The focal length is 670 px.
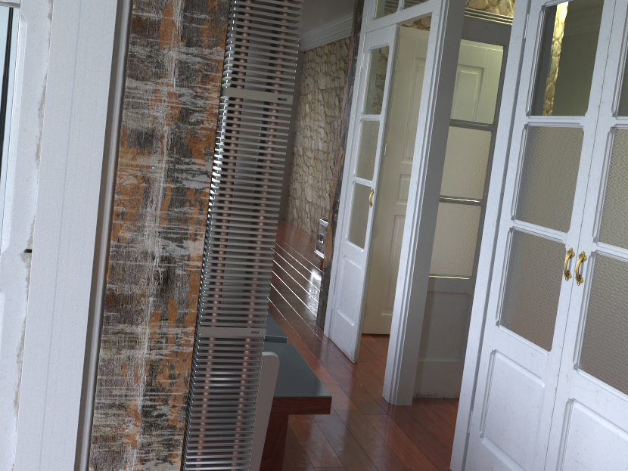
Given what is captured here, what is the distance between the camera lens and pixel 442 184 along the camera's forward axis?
377 centimetres

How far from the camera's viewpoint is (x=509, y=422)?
9.02ft

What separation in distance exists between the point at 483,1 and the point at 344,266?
2.23 meters

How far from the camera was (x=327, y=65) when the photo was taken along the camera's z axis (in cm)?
954

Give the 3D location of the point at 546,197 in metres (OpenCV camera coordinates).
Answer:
(0.90, -0.15, 2.60)

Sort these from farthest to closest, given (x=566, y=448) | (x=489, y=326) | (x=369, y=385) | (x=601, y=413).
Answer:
(x=369, y=385) → (x=489, y=326) → (x=566, y=448) → (x=601, y=413)

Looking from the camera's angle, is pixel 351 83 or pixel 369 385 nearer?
pixel 369 385

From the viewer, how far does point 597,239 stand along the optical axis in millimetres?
2321

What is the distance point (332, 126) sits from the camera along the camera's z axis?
9.12 metres

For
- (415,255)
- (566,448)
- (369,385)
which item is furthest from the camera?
(369,385)

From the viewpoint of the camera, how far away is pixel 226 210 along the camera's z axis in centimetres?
110

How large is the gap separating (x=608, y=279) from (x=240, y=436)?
61.5 inches

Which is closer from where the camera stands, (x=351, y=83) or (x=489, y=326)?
(x=489, y=326)

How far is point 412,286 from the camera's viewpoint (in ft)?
12.2

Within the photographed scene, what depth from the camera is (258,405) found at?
5.32ft

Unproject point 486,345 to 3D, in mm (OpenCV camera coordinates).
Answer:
(739, 472, 2922)

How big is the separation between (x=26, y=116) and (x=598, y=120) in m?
1.94

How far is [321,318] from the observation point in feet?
16.9

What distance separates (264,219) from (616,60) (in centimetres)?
168

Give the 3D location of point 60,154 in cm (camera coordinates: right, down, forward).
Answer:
(-40, -13, 105)

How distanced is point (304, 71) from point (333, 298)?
21.8ft

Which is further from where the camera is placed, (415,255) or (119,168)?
(415,255)

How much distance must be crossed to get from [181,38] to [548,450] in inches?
82.5
